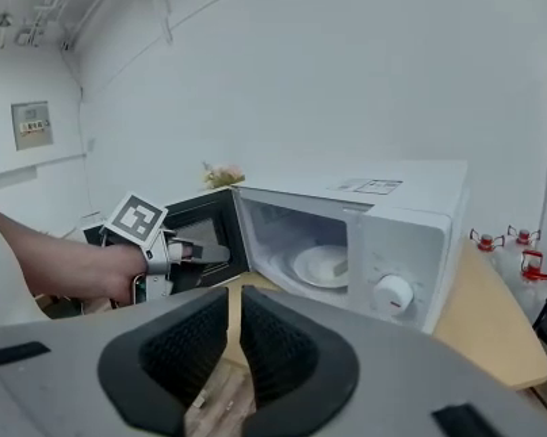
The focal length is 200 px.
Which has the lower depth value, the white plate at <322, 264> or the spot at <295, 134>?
the white plate at <322, 264>
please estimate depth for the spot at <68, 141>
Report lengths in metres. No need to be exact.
~1.60 m
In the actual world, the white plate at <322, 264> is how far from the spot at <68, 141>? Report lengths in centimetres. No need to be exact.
~296 cm
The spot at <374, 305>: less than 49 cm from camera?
yes
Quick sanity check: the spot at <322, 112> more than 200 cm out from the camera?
no
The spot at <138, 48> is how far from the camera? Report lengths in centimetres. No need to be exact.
~112 cm
